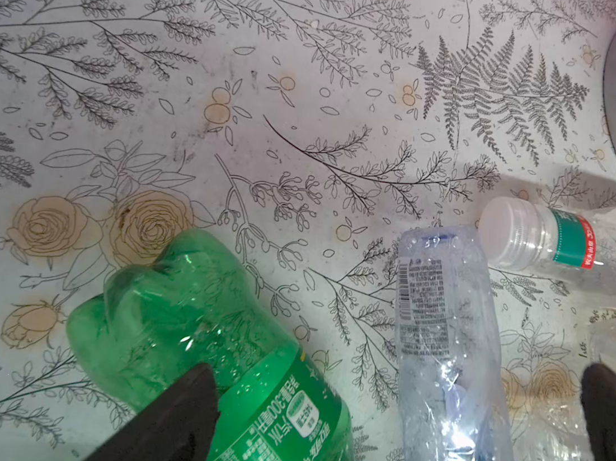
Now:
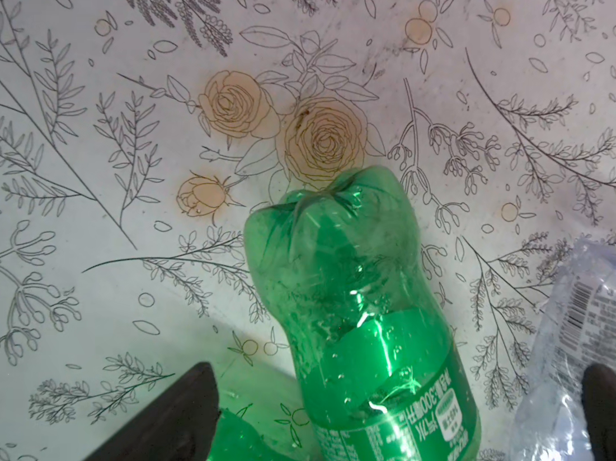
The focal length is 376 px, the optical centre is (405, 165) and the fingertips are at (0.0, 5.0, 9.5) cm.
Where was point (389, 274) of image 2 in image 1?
[222, 319]
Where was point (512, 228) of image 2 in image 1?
[350, 245]
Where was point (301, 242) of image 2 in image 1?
[123, 322]
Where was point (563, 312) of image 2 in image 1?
[399, 294]
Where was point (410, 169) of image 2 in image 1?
[242, 227]
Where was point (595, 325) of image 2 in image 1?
[416, 292]
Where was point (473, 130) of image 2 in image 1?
[290, 177]
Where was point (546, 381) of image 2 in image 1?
[402, 357]
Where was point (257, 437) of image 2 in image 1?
out of view
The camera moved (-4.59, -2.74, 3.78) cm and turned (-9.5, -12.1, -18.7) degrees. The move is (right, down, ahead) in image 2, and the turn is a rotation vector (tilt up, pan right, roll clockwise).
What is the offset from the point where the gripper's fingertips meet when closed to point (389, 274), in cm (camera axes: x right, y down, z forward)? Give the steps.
In image 1: (222, 319)
Lens distortion: small
With the camera's turn undone = (222, 319) rotated by (9.5, 12.1, 18.7) degrees = (291, 196)
Shift in x = 291 - 389 = -98 px
Pixels from centre = 291 - 405 = -114 px
Depth = (focal length × move right - pixels from centre × move ahead) / shift = (376 × (-4.59) - (-114) × 3.78) / (-98) = (-1725.84 - (-430.92)) / (-98) = -1294.92 / (-98) = 13.2 cm
Right of the camera ≈ -0.6 cm
Down from the camera ≈ 3.6 cm
From the fingertips = (right, down, depth) - fingertips = (-0.6, 3.6, 13.2) - (0.0, 5.0, 9.5) = (-0.6, -1.4, 3.7) cm
Would the fingertips close on that exact spot? no
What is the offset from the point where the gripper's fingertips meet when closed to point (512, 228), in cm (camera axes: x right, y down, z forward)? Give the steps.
In image 1: (350, 245)
Lens distortion: small
With the camera's turn undone = (350, 245) rotated by (9.5, 12.1, 18.7) degrees = (417, 173)
Shift in x = 417 - 512 = -95 px
Pixels from centre = 417 - 405 = 12 px
Depth = (focal length × move right - pixels from centre × move ahead) / shift = (376 × (-4.59) - 12 × 3.78) / (-95) = (-1725.84 - 45.36) / (-95) = -1771.2 / (-95) = 18.6 cm
Right of the camera ≈ 5.4 cm
Down from the camera ≈ 3.0 cm
From the fingertips = (right, down, depth) - fingertips = (5.4, 3.0, 18.6) - (0.0, 5.0, 9.5) = (5.4, -2.0, 9.1) cm
Would the fingertips close on that exact spot? no
